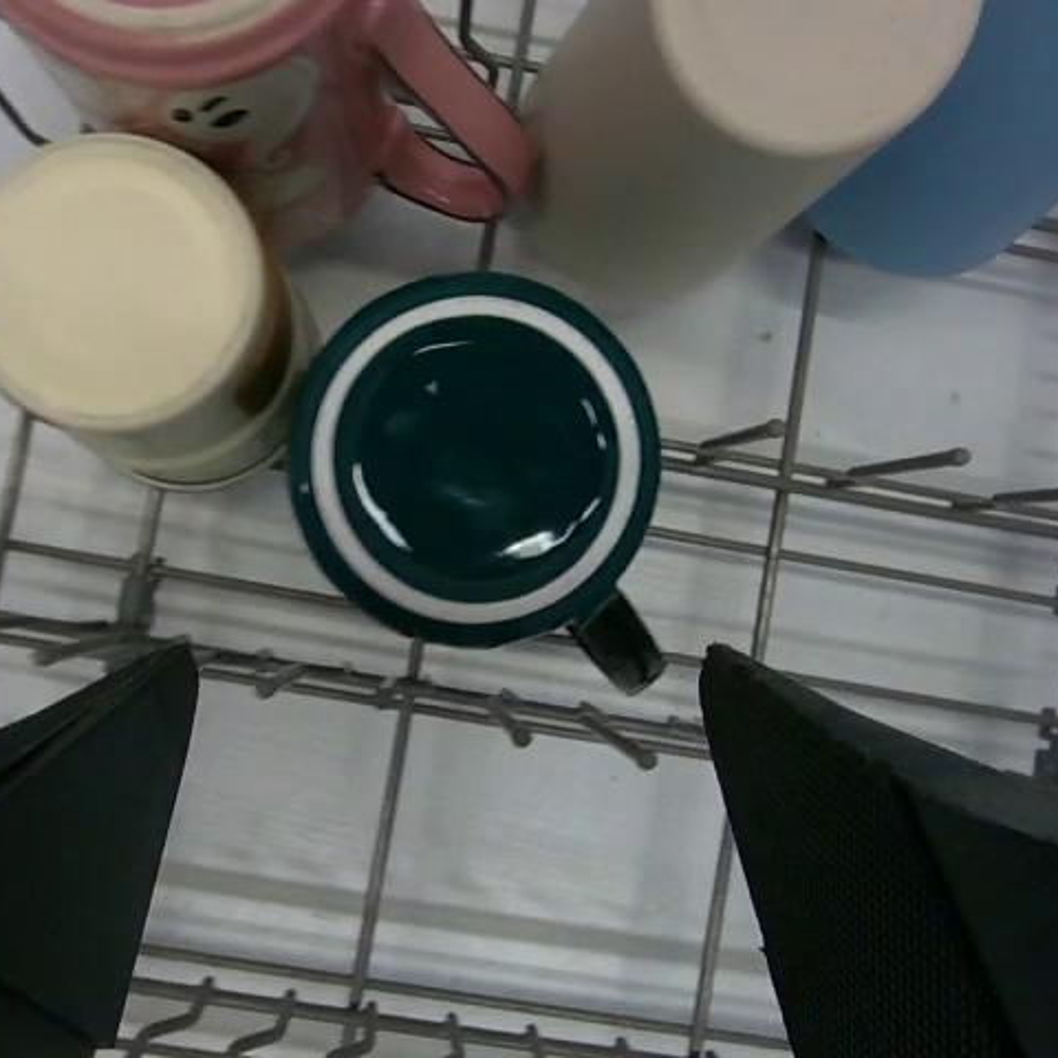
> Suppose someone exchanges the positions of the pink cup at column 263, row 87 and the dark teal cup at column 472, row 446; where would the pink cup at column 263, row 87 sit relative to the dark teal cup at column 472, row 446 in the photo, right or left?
right
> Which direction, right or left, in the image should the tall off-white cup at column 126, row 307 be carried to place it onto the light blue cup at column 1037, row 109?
right
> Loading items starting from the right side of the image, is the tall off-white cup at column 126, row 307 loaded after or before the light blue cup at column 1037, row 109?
after
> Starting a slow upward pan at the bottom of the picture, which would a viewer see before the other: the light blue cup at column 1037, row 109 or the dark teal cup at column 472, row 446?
the dark teal cup
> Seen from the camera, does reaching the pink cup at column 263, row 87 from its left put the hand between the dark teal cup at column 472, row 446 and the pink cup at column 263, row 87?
no
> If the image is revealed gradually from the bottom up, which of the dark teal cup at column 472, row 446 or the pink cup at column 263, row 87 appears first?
the dark teal cup
